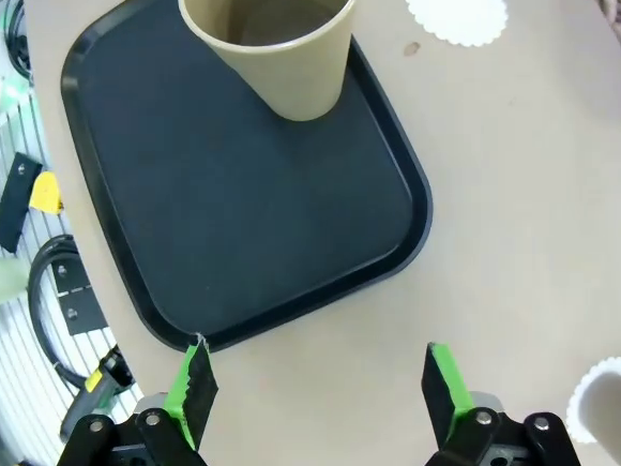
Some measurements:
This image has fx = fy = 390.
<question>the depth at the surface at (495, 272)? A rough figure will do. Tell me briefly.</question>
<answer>The scene depth at the surface at (495, 272) is 30cm.</answer>
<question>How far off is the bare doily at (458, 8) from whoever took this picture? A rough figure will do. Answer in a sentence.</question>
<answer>From where the picture was taken, the bare doily at (458, 8) is about 29cm away.</answer>
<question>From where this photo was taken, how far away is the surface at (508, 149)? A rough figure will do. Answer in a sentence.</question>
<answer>The distance from the camera to the surface at (508, 149) is 29cm.</answer>
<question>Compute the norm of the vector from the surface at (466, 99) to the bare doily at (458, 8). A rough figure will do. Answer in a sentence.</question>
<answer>Between the surface at (466, 99) and the bare doily at (458, 8), the distance is 9cm.</answer>
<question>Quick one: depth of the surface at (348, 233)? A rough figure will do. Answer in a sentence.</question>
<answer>The z-distance from the camera to the surface at (348, 233) is 30cm.</answer>
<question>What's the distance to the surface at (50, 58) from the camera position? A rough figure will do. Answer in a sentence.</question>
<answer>In camera coordinates, the surface at (50, 58) has a depth of 33cm.</answer>
